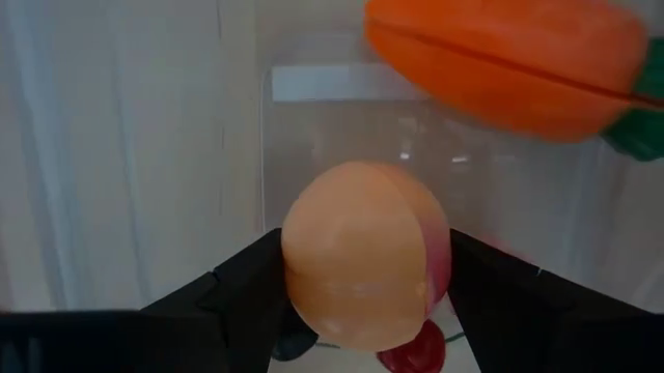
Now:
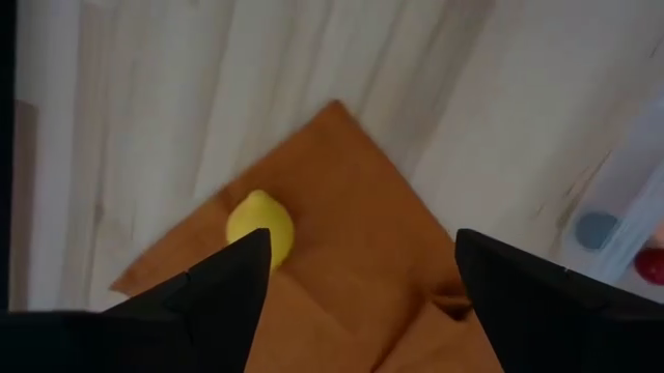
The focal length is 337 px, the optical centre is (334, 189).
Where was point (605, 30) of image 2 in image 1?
[132, 23]
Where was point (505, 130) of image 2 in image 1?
[92, 211]
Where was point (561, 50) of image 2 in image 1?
[92, 73]
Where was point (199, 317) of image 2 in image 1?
on the gripper
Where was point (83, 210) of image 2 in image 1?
out of view
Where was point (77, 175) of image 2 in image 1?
out of view
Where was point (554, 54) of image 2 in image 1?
[86, 83]
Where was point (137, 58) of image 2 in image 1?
out of view
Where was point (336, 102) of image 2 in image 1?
out of view
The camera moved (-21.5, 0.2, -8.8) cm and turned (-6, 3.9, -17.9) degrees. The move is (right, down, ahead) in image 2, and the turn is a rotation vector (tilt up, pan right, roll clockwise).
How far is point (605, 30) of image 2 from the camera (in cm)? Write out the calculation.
Same point in image 1: (132, 23)
Lens distortion: small
With the camera's turn undone = (132, 23) rotated by (6, -3.9, 17.9) degrees = (159, -97)
Disparity in x = 159 - 605 = -446 px
Pixels from centre = 159 - 334 = -175 px
Depth = (focal length · move right - pixels from centre · move ahead) / disparity = (337 · (-21.5) - (-175) · (-8.8)) / (-446) = (-7245.5 - 1540) / (-446) = -8785.5 / (-446) = 19.7 cm
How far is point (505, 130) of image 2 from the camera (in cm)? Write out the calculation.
Same point in image 1: (92, 211)
Lens distortion: small
With the camera's turn undone = (92, 211) rotated by (6, -3.9, 17.9) degrees = (64, 92)
Disparity in x = 64 - 505 = -441 px
Pixels from centre = 64 - 334 = -270 px
Depth = (focal length · move right - pixels from centre · move ahead) / disparity = (337 · (-21.5) - (-270) · (-8.8)) / (-441) = (-7245.5 - 2376) / (-441) = -9621.5 / (-441) = 21.8 cm
